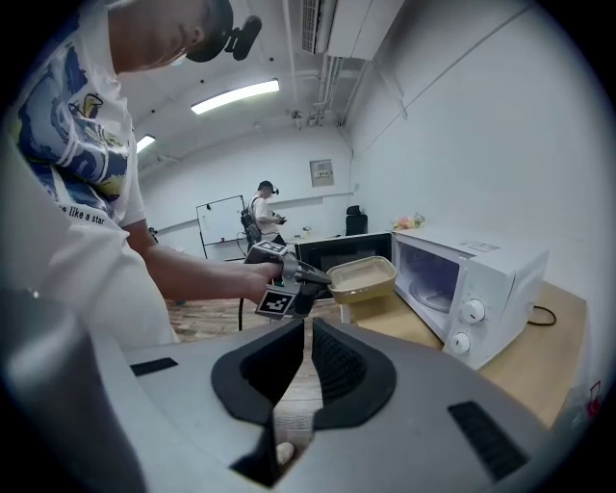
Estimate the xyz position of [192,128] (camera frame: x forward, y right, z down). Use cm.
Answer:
(186.1, -217.8, -220.9)

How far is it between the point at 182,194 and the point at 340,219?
3.649m

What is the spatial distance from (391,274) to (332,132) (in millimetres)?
3361

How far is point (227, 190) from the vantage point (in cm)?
271.4

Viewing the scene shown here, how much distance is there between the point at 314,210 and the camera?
2.910 metres

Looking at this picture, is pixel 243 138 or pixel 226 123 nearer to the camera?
pixel 226 123

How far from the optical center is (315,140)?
2626 mm

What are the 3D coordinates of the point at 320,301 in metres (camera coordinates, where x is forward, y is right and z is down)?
(1.742, 0.144, 0.702)

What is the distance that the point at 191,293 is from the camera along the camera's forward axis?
0.603 ft

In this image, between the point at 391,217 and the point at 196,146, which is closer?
the point at 391,217

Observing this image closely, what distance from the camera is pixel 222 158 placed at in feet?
8.473

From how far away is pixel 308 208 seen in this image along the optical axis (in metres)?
2.899

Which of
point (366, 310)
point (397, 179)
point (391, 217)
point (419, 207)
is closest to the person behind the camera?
point (366, 310)

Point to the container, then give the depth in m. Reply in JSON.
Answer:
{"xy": [364, 275], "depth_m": 0.368}

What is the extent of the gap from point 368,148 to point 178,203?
4.110 m

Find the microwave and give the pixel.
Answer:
(471, 280)

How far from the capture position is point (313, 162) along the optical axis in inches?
106.91

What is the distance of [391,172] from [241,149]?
112.69 inches

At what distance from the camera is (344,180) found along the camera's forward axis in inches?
110.57
